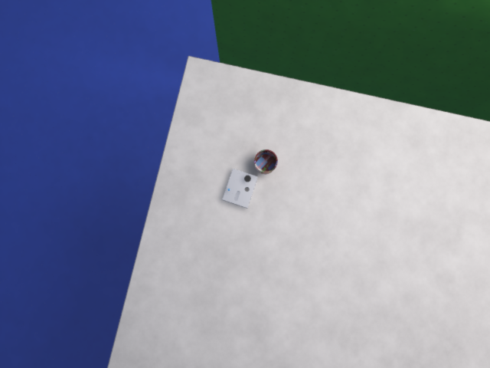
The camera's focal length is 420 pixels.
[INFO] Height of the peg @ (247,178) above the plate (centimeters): 0.8
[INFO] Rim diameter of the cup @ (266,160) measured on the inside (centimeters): 4.7
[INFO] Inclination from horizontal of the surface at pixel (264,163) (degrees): 0
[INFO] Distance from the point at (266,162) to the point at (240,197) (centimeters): 10.1
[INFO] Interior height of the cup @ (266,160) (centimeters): 3.3
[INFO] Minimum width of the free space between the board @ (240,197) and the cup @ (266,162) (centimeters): 1.0
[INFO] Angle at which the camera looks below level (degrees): 82
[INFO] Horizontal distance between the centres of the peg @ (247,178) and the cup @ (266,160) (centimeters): 5.5
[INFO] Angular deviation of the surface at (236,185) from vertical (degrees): 90
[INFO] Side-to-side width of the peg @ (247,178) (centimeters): 1.5
